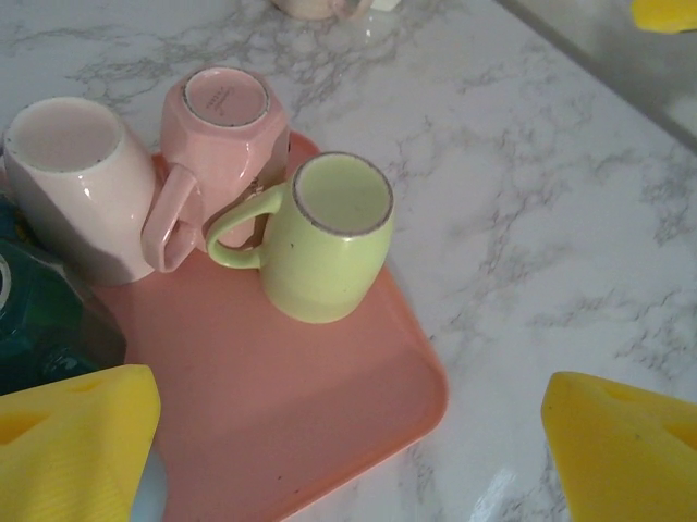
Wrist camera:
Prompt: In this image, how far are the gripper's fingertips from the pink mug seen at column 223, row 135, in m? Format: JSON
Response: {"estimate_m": 0.17}

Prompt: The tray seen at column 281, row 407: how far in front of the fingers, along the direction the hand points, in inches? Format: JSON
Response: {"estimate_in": 5}

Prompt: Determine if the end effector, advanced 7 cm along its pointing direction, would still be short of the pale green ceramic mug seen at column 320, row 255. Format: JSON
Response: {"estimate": true}

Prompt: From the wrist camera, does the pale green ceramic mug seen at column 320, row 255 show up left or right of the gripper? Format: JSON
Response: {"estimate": "left"}

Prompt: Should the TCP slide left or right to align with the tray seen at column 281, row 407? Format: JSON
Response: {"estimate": "left"}

